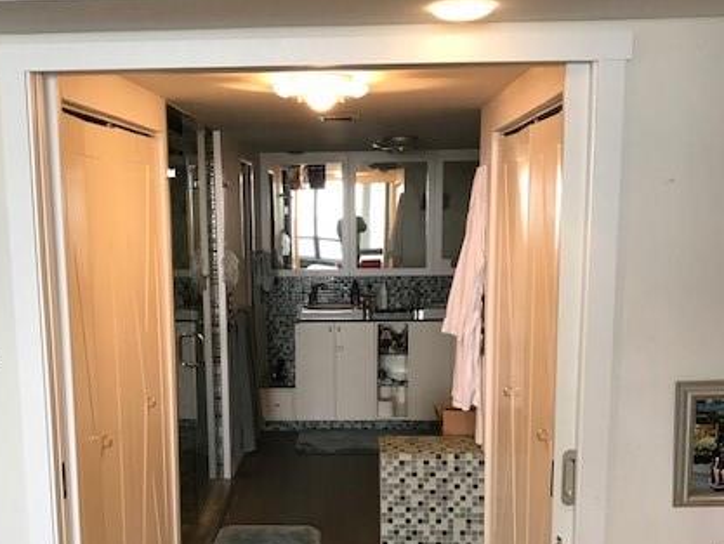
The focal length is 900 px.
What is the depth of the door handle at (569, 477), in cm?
236.2
